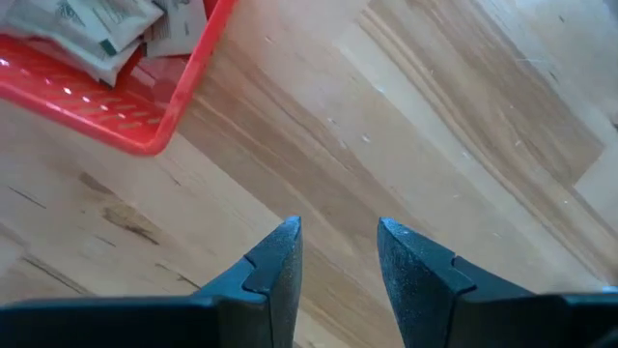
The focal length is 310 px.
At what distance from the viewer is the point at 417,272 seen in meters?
0.074

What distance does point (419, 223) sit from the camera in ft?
0.607

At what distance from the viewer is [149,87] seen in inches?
6.12

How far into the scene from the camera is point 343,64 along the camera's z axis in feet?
0.556

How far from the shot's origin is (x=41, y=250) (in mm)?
156

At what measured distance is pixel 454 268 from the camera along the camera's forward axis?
69mm

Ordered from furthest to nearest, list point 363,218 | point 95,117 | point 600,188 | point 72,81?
point 600,188
point 363,218
point 72,81
point 95,117

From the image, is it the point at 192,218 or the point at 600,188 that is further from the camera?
the point at 600,188

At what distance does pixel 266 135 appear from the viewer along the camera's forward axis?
167 millimetres

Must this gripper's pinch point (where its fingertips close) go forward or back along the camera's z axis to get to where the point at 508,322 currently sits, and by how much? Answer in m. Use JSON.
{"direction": "back", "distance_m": 0.064}

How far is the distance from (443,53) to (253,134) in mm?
116

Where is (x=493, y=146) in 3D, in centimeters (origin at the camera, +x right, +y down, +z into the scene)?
(10.8, -1.7, 18.7)

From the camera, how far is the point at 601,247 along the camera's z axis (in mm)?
205

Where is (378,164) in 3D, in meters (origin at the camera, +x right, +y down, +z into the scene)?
(0.036, -0.006, 0.178)

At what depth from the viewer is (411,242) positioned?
0.084m

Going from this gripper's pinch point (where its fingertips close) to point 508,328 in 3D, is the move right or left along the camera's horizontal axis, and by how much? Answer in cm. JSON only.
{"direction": "right", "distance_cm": 1.8}

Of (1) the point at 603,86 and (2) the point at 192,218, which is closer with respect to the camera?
(2) the point at 192,218

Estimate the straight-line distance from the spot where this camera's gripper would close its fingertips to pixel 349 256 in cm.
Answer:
7.8

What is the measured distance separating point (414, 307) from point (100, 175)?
15.8 centimetres

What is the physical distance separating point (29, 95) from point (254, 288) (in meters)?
0.101

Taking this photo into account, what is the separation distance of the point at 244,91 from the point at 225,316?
142 mm

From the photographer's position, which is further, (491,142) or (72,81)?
(491,142)

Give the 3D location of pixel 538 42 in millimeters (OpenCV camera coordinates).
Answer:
(133, -79, 184)

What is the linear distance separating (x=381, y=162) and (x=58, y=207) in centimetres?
17.0

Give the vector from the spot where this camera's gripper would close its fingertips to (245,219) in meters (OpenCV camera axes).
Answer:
(-0.048, 0.006, 0.061)

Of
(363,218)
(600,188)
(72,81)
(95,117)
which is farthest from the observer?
(600,188)

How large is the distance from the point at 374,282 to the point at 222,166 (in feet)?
0.358
